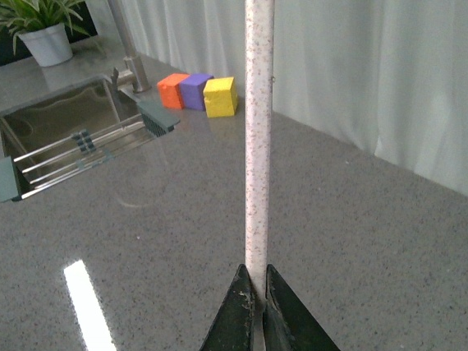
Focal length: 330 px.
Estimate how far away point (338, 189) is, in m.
0.474
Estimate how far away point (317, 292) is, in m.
0.353
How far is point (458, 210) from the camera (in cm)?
40.3
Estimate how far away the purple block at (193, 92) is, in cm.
76.1
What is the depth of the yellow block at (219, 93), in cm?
74.7
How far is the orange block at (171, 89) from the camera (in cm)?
77.3
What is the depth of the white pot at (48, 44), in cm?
131.2
